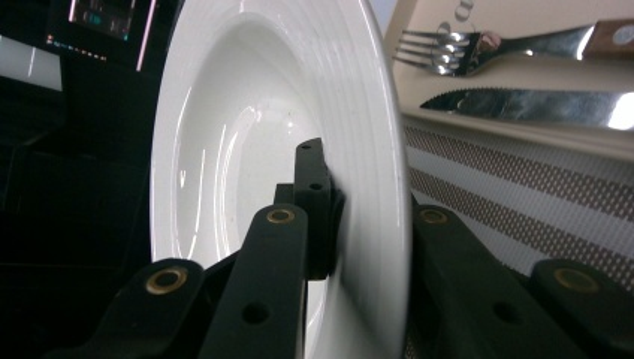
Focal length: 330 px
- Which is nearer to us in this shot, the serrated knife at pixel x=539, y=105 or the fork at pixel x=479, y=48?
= serrated knife
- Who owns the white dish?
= Can't tell from the photo.
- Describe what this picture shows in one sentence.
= A black gripper is at the rim of a white dish tilted on its side, with a fork and a knife lying in a beige tray beside a striped woven surface.
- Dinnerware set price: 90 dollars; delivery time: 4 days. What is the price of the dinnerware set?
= The dinnerware set costs 90 dollars.
